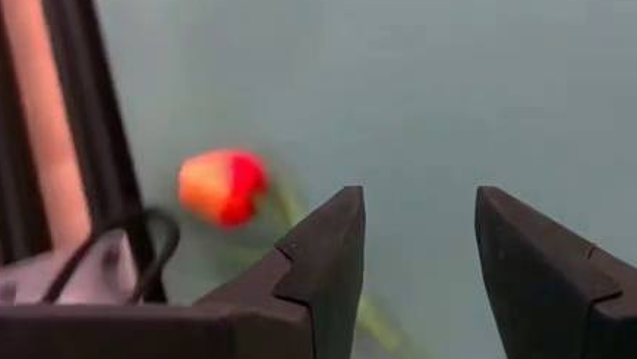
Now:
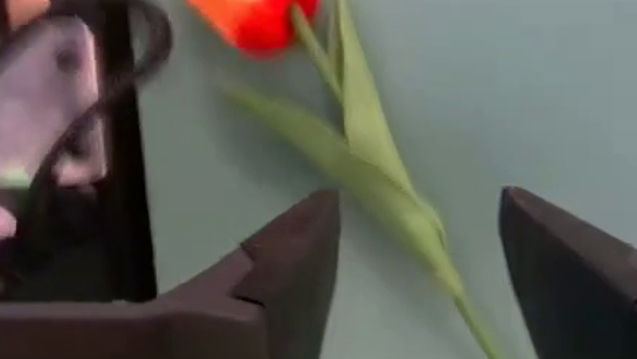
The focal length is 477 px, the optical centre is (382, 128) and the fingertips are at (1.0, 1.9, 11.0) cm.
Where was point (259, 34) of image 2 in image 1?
[233, 213]
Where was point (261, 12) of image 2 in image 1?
[232, 201]
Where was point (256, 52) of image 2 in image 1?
[233, 224]
